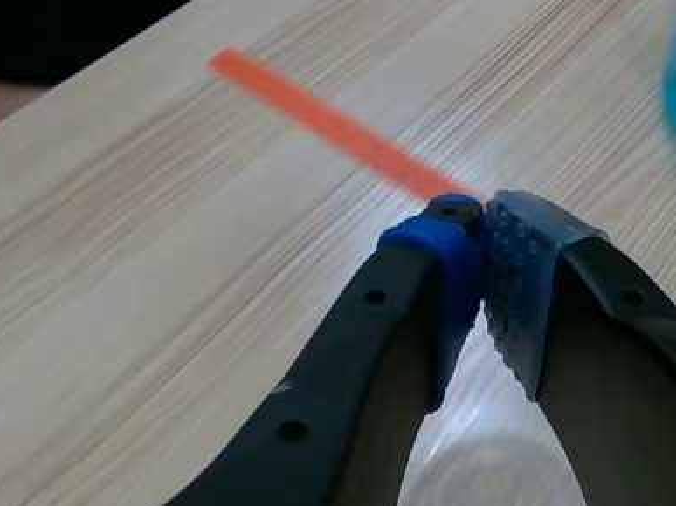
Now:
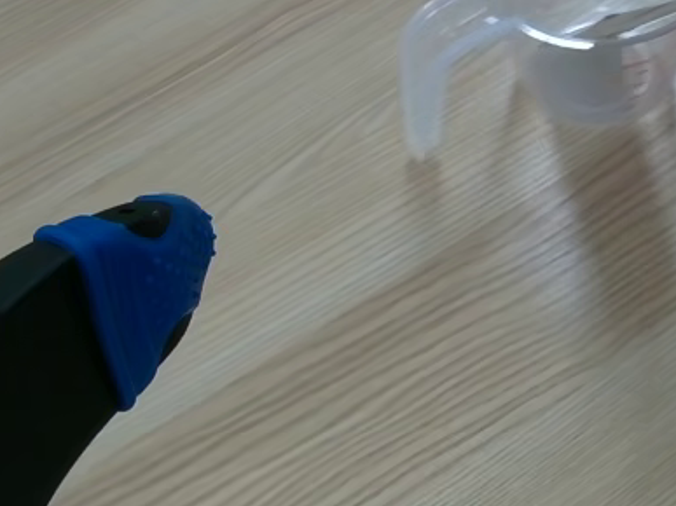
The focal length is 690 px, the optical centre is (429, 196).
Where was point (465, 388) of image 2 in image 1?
out of view
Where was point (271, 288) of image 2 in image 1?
out of view
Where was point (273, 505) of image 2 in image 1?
out of view
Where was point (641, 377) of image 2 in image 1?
out of view
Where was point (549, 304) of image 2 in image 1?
out of view
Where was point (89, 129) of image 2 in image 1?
out of view
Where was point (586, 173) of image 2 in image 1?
out of view
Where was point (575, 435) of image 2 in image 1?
out of view
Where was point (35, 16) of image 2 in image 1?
out of view
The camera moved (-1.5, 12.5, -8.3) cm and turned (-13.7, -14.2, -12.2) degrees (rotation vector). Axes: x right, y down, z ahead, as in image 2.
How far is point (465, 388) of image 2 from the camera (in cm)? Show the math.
Match in image 1: out of view, so can't triangulate
Depth ≈ 27.7 cm
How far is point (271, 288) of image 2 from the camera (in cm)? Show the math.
Match in image 1: out of view, so can't triangulate
Depth ≈ 31.2 cm
